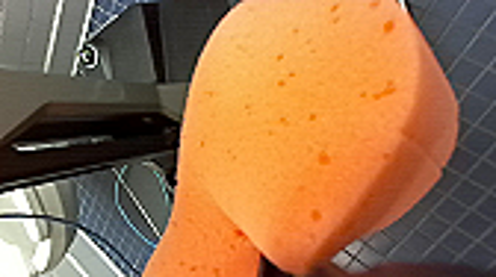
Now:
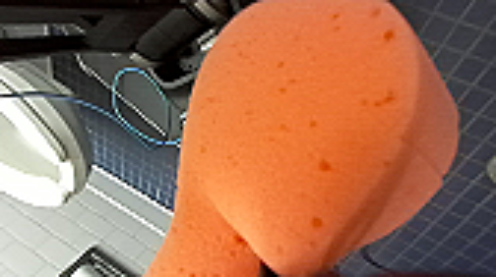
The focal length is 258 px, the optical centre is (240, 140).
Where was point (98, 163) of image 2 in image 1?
[79, 223]
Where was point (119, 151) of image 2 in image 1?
[104, 215]
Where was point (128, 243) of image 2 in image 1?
out of view
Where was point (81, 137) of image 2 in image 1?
[70, 213]
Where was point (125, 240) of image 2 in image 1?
out of view
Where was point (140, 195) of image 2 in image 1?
[112, 267]
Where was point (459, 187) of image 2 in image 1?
out of view
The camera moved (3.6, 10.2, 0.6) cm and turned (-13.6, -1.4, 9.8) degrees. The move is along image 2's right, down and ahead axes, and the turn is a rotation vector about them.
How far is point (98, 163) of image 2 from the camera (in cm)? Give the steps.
Same point in image 1: (79, 223)
Lens distortion: small
Corrected for the turn = (79, 223) rotated by (13.6, 1.4, -9.8) degrees = (107, 182)
Shift in y = 182 - 163 = 19 px
Pixels from centre = 182 - 140 = 42 px
Depth = (focal length · move down - pixels from centre · move ahead) / shift = (258 · 10.2 - 42 · 0.6) / 19 = (2631.6 - 25.2) / 19 = 2606.4 / 19 = 137.2 cm
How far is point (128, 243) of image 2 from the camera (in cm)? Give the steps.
Same point in image 1: out of view, so can't triangulate
Depth ≈ 114.2 cm
